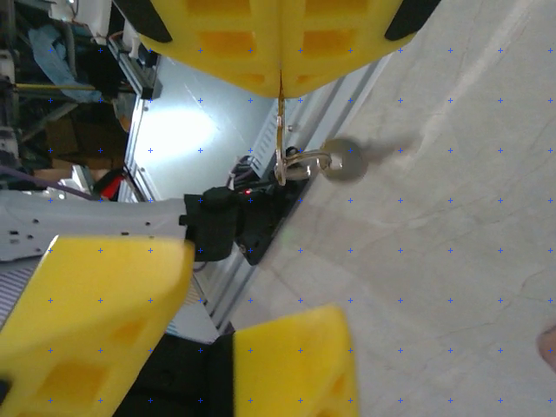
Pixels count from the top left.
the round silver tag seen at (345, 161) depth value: 40.0 centimeters
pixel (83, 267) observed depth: 6.9 centimeters
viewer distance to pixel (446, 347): 34.4 centimeters
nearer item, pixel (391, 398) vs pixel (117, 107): pixel (391, 398)
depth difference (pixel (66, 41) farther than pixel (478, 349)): 150.1 centimeters
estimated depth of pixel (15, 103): 269.2 centimeters
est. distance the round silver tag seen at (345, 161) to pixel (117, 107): 261.7 centimeters
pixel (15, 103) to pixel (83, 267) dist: 346.2 centimeters
